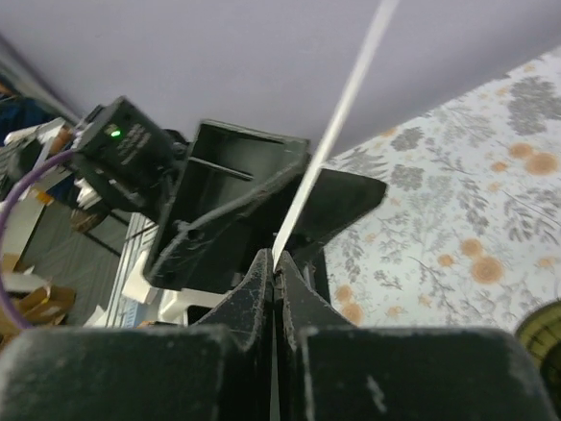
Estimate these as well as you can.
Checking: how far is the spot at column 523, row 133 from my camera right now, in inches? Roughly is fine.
23
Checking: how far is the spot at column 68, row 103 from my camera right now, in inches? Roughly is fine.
29
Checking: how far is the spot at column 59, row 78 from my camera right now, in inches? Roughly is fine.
27
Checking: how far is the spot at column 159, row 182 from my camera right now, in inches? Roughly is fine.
11
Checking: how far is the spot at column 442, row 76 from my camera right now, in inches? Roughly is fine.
29
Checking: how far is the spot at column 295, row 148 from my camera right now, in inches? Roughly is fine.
7
